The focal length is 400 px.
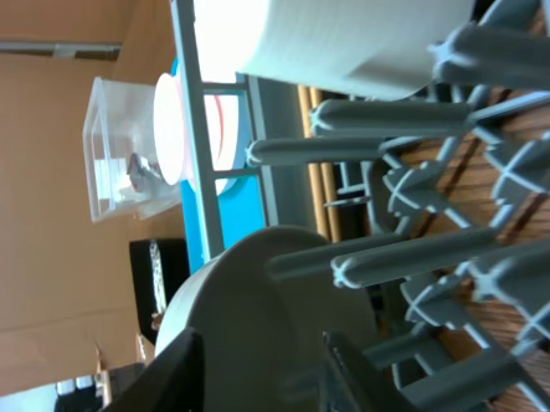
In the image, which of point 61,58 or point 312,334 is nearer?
point 312,334

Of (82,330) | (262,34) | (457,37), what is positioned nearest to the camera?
(457,37)

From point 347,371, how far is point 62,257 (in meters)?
1.127

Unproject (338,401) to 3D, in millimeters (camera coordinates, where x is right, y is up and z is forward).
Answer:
(13, -39, 81)

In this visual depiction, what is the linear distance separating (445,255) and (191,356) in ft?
0.358

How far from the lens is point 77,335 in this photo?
1015mm

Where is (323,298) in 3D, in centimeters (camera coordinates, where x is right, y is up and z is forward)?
(2.3, -4.3, 19.1)

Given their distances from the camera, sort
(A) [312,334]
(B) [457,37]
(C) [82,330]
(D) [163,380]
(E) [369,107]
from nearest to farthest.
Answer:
(D) [163,380]
(B) [457,37]
(E) [369,107]
(A) [312,334]
(C) [82,330]

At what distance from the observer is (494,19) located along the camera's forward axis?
14.6 cm

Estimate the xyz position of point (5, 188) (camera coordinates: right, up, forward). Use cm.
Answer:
(-69.3, 4.6, 100.2)

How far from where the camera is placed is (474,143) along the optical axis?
18.6 centimetres

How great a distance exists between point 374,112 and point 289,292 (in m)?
0.085

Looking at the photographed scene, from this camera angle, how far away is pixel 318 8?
0.125 meters

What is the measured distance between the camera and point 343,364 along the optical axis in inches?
2.97

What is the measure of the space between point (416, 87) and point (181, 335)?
0.135 m

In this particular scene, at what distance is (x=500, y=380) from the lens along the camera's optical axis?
16.1cm

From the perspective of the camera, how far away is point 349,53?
13.9 cm

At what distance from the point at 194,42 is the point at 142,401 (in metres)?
0.214

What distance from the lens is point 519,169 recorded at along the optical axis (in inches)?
5.68

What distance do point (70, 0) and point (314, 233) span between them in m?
0.873

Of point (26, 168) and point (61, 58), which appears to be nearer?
point (26, 168)

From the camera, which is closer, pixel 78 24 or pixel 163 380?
pixel 163 380

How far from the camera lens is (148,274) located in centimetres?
81.6
